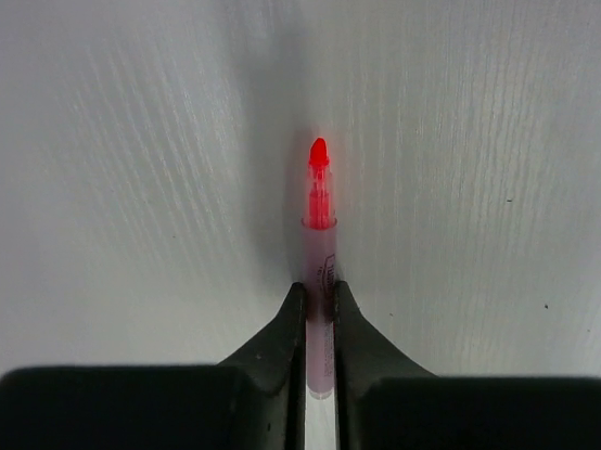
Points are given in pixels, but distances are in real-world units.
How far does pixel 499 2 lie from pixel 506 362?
0.425 feet

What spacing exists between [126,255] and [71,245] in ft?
0.06

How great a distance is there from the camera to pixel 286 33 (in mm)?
108

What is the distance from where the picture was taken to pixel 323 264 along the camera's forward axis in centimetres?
13.7

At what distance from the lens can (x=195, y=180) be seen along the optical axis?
0.433ft

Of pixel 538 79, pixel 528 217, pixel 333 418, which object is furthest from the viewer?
pixel 333 418

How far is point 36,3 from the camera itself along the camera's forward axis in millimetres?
110

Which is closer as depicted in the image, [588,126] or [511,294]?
[588,126]

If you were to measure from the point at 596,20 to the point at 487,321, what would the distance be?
100 mm

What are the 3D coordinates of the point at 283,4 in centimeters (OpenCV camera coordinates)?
(-0.4, -5.3, 10.5)

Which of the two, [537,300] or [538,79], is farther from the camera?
[537,300]

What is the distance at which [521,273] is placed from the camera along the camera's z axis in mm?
139

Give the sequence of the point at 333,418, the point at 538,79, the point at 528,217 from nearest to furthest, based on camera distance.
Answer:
the point at 538,79 → the point at 528,217 → the point at 333,418

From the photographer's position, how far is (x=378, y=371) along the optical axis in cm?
7.4

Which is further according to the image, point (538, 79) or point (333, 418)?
point (333, 418)

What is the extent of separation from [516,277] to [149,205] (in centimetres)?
12.4

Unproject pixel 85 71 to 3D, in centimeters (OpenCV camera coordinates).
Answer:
(-5.8, -4.1, 11.8)

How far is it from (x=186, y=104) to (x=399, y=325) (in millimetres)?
105

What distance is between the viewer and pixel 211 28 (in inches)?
4.30

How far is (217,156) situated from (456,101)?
0.07 m

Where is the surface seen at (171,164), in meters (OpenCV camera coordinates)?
(-0.038, -0.018, 0.130)

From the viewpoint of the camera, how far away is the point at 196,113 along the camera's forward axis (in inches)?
4.75

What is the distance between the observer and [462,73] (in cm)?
10.8
